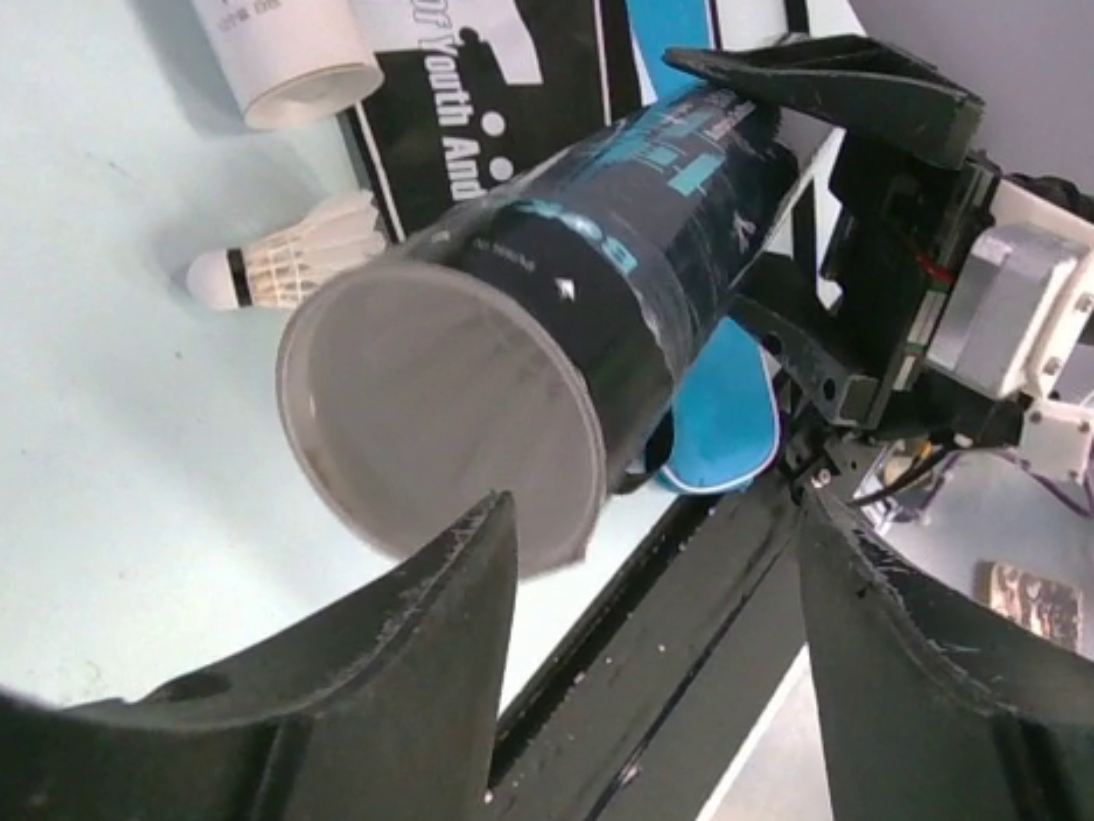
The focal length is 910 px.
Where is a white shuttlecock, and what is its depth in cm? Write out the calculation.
Pixel: (274, 271)
Opposite edges: (201, 301), (378, 223)
Size in the image = √((378 - 201)² + (301 - 223)²) = 193 px
Physical size ≈ 8.4 cm
Depth = focal length · physical size / size in the image = 910 · 8.4 / 193 = 39.6 cm
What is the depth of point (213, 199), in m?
0.416
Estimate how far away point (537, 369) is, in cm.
16.4
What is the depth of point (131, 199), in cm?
39.5
